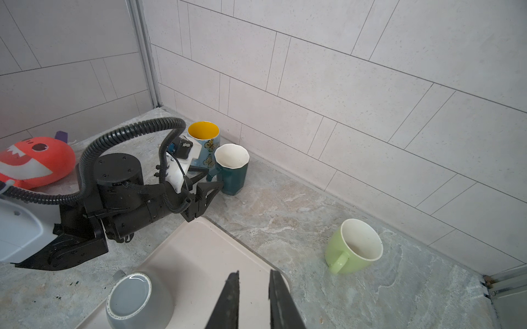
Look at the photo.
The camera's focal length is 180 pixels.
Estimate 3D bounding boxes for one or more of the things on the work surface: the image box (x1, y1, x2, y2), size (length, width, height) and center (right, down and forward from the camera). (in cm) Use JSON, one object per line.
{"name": "light green mug", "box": [325, 219, 383, 274], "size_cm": [11.7, 8.4, 10.4], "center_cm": [16.6, 17.5, 39.1]}

